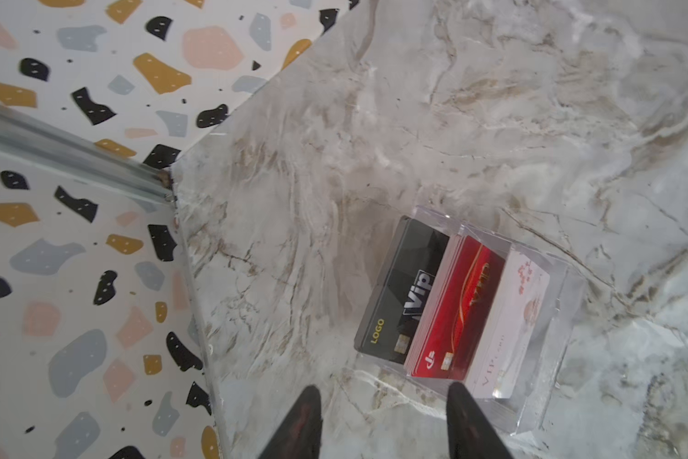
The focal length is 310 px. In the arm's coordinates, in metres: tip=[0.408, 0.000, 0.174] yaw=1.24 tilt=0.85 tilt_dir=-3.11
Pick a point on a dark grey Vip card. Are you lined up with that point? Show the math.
Dark grey Vip card: at (405, 280)
Spot straight below the gripper: (449, 369)
Gap right in the picture ≈ -0.020 m
Gap up in the picture ≈ 0.052 m
Picture right, in the arm's axes = (cos(yaw), sin(yaw)) = (cos(1.24), sin(1.24)) = (0.325, 0.946)
Picture up, in the arm's axes = (-sin(yaw), cos(yaw)) = (-0.946, 0.325)
Move = gap right × picture right + gap up × picture up = -0.020 × (0.325, 0.946) + 0.052 × (-0.946, 0.325) = (-0.056, -0.002) m
Target = tip + move = (0.408, 0.000) + (-0.056, -0.002) = (0.352, -0.002) m
Distance to move = √((-0.056)² + (-0.002)²) = 0.056 m
Lined up (within 0.02 m)? 0.056 ≥ 0.02, so no
